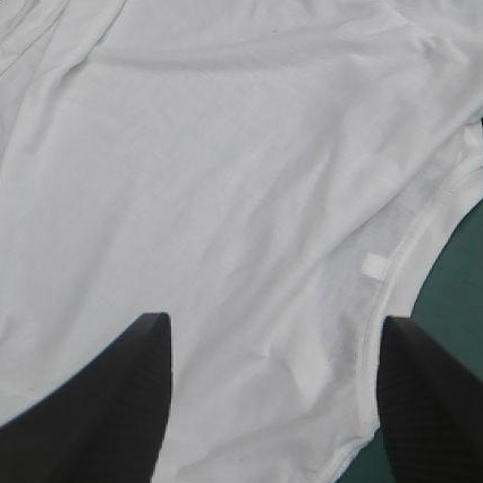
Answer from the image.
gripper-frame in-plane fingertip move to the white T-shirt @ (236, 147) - 3cm to the left and 4cm down
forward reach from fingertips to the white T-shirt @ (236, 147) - 31cm
